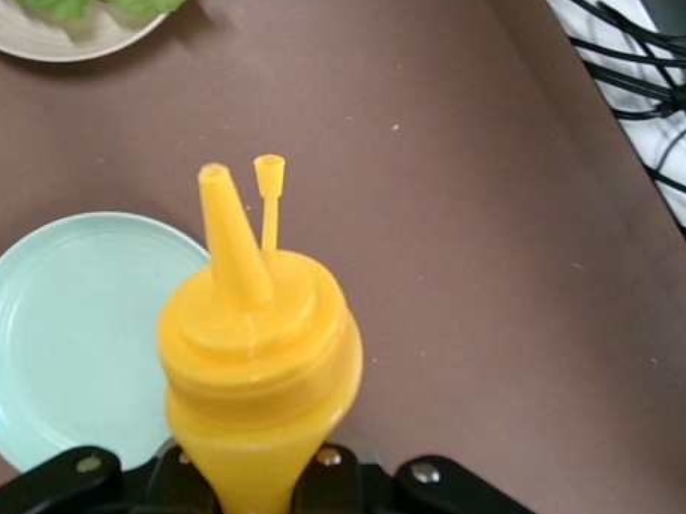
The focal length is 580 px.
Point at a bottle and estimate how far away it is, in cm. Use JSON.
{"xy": [258, 358], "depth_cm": 10.4}
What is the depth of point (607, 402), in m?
0.450
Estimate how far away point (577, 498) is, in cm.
44.8
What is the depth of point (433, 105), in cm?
44.0
